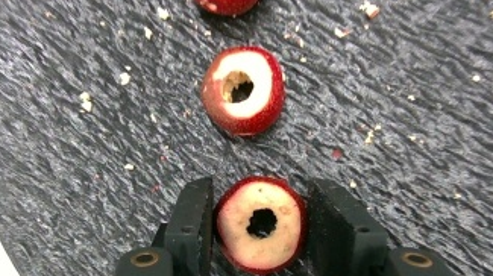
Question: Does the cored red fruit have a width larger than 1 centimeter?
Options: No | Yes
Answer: Yes

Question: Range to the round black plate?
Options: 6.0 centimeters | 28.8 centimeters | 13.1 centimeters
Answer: 13.1 centimeters

